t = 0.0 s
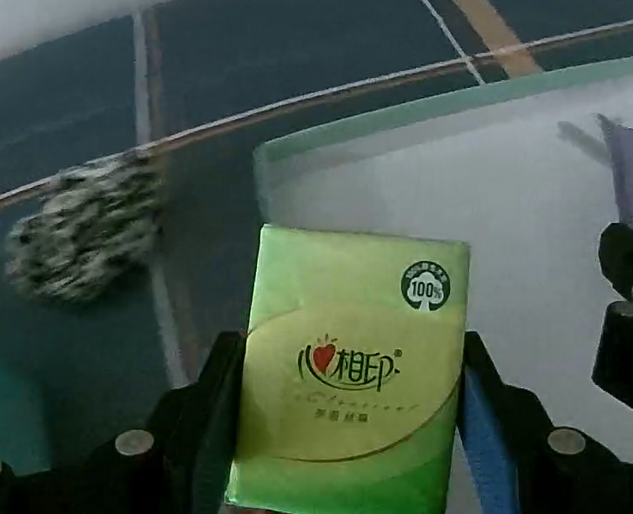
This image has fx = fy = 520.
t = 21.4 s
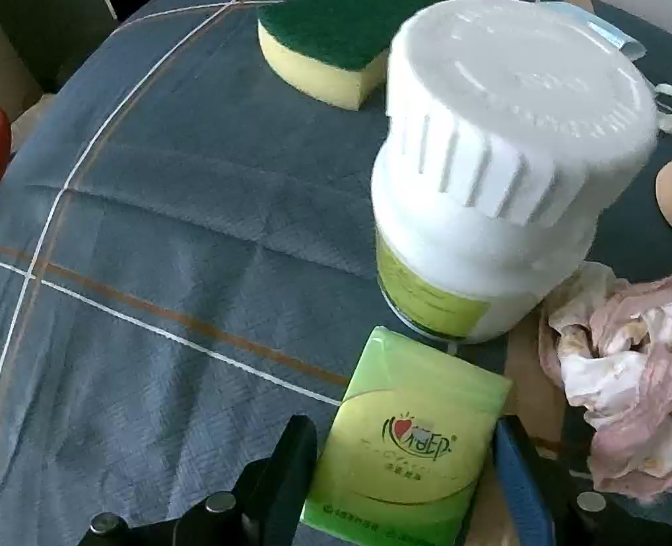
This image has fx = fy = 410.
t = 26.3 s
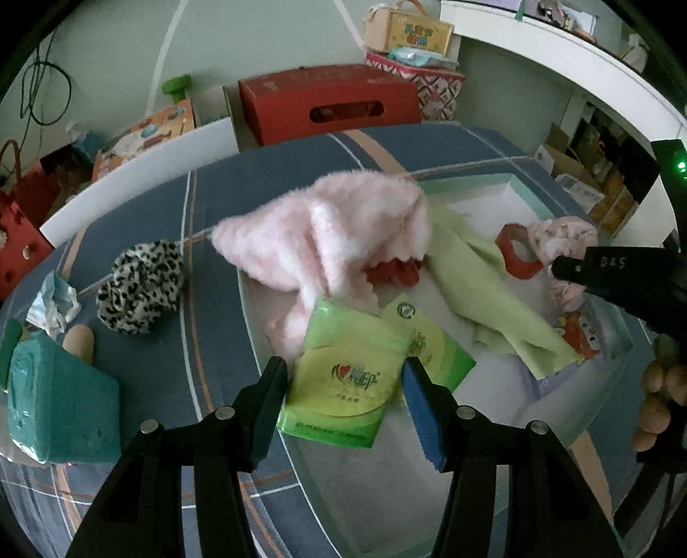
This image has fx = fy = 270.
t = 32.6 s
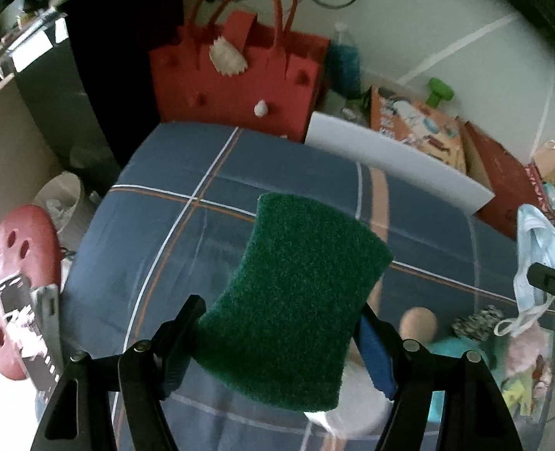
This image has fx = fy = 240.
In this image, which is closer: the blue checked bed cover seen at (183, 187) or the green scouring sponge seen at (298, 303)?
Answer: the green scouring sponge
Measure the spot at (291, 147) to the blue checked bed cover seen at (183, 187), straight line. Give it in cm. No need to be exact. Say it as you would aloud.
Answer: seventeen centimetres
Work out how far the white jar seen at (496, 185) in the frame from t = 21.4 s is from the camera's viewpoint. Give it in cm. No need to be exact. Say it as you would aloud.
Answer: six centimetres
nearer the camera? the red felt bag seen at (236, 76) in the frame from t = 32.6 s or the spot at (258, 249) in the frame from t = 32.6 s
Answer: the spot at (258, 249) in the frame from t = 32.6 s
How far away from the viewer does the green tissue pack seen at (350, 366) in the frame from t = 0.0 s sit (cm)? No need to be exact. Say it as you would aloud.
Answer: ten centimetres
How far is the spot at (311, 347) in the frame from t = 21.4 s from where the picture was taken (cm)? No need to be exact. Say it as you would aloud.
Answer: fourteen centimetres
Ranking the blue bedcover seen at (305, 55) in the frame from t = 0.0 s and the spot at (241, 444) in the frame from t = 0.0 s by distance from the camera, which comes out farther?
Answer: the blue bedcover seen at (305, 55) in the frame from t = 0.0 s
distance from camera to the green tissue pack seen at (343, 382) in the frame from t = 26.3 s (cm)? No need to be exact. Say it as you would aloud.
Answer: eleven centimetres
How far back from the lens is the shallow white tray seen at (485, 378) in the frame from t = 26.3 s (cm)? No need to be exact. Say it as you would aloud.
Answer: fifteen centimetres
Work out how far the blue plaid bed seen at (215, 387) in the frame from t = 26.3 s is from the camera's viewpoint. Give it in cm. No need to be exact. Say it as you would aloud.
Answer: fourteen centimetres
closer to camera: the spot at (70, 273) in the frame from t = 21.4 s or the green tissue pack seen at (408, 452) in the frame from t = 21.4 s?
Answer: the green tissue pack seen at (408, 452) in the frame from t = 21.4 s
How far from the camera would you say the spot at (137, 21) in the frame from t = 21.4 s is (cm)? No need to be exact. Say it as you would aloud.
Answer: twenty-six centimetres
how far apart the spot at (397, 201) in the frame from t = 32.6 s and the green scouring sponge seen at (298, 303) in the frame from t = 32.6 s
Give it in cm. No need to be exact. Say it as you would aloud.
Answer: twenty-nine centimetres
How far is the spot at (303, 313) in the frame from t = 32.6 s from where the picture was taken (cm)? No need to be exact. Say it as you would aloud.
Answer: nine centimetres
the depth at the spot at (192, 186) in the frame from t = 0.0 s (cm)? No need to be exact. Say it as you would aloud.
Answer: twenty-six centimetres
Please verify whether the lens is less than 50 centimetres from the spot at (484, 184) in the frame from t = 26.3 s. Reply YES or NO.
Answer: YES
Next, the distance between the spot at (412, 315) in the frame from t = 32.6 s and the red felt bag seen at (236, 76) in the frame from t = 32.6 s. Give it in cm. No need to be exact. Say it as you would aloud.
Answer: forty-two centimetres
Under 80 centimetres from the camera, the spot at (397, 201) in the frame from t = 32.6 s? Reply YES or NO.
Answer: YES
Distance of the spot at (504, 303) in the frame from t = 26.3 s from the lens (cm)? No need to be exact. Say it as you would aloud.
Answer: sixteen centimetres
